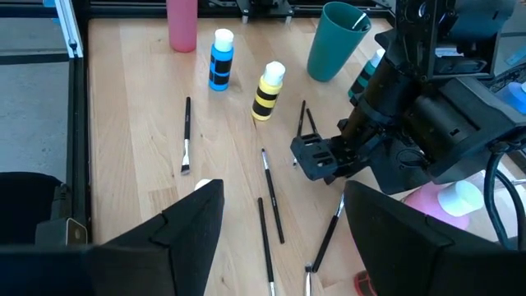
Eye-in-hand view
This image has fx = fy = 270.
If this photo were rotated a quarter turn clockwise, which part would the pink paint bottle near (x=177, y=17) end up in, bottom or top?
Top.
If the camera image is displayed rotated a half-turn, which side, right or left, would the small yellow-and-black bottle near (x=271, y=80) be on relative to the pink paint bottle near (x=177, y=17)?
Left.
